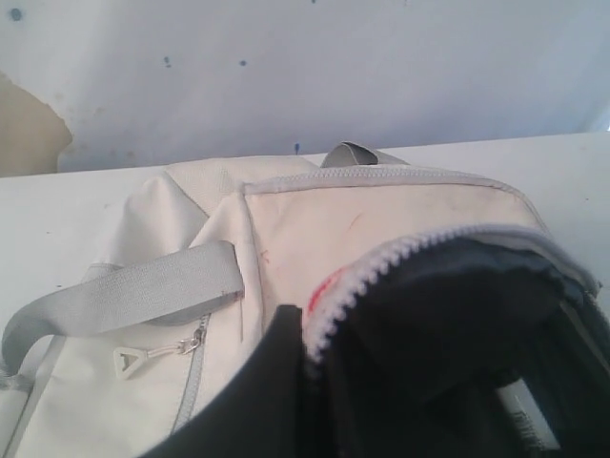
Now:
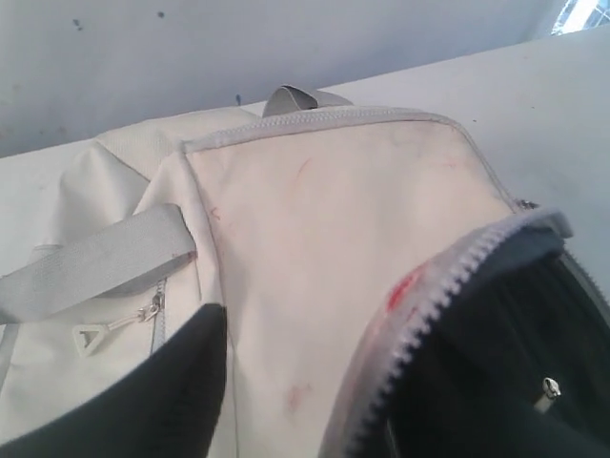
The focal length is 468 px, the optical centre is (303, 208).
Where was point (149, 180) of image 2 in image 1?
[208, 216]
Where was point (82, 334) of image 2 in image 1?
[122, 357]
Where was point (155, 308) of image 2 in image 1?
[196, 342]
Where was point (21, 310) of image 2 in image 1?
[70, 324]
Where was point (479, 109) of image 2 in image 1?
[537, 189]
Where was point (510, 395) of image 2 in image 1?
on the gripper
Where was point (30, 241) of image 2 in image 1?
[85, 256]
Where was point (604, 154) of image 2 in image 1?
out of view
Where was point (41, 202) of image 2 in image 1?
[102, 220]
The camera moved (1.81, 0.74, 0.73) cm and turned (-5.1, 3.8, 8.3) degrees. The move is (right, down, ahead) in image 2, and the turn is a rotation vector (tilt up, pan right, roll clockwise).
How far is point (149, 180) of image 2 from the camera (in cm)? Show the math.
Match in image 1: (208, 216)
Lens distortion: small
Corrected for the turn = (208, 216) rotated by (5.1, -3.8, -8.3) degrees = (174, 190)
Shift in x = 174 - 149 = 25 px
Pixels from centre = 174 - 303 = -129 px
Depth = (focal length * move right - pixels from centre * move ahead) / shift = (468 * 1.81 - (-129) * 0.73) / 25 = (847.08 - (-94.17)) / 25 = 941.25 / 25 = 37.6 cm
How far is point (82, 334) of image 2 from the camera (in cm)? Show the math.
Match in image 1: (122, 357)
Lens distortion: small
Corrected for the turn = (122, 357) rotated by (5.1, -3.8, -8.3) degrees = (112, 342)
Shift in x = 112 - 82 = 30 px
Pixels from centre = 112 - 303 = -191 px
Depth = (focal length * move right - pixels from centre * move ahead) / shift = (468 * 1.81 - (-191) * 0.73) / 30 = (847.08 - (-139.43)) / 30 = 986.51 / 30 = 32.9 cm
